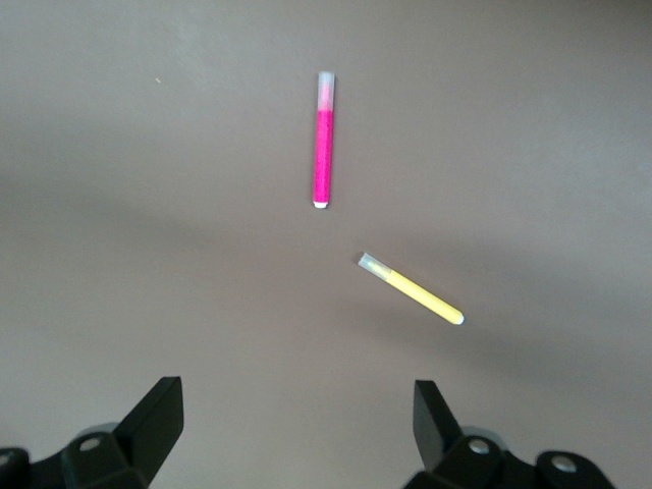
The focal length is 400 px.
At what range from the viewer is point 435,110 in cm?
39.2

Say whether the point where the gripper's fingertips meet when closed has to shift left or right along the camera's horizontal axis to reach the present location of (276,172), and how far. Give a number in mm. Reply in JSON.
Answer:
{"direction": "left", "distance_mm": 45}

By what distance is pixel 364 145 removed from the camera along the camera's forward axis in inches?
15.97

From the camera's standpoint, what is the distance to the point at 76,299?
0.478 metres

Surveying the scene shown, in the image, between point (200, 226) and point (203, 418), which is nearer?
point (200, 226)

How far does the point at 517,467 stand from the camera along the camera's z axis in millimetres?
103

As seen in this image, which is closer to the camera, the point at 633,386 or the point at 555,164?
the point at 555,164

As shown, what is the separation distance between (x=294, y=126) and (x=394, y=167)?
11.1cm

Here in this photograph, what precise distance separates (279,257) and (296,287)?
40 millimetres

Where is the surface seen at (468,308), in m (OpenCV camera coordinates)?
(0.156, 0.069, 0.440)

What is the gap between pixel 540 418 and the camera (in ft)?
1.531

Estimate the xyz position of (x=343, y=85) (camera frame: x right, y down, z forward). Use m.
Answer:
(0.015, -0.161, 0.393)

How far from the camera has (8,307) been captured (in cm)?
48.9

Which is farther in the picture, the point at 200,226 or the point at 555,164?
the point at 200,226

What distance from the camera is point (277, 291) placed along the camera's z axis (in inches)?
17.87

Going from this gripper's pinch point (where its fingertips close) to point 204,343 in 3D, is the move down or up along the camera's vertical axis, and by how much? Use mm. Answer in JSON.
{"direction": "down", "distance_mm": 59}

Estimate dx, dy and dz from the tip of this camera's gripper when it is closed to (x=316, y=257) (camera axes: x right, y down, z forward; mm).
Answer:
(-3, -47, 276)

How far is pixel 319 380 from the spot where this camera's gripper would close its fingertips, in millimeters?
331

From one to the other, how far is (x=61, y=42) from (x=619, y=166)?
58.4 cm

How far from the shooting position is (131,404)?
510 millimetres

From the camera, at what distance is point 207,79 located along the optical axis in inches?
15.84

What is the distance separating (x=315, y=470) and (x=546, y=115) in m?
0.498

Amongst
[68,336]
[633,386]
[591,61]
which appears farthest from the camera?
[68,336]

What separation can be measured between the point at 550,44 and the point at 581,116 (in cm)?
7.5

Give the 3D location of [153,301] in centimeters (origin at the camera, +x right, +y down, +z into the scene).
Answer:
(-21.0, 6.6, 47.0)

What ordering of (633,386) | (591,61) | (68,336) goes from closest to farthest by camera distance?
(591,61) < (633,386) < (68,336)

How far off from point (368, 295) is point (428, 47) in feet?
0.861
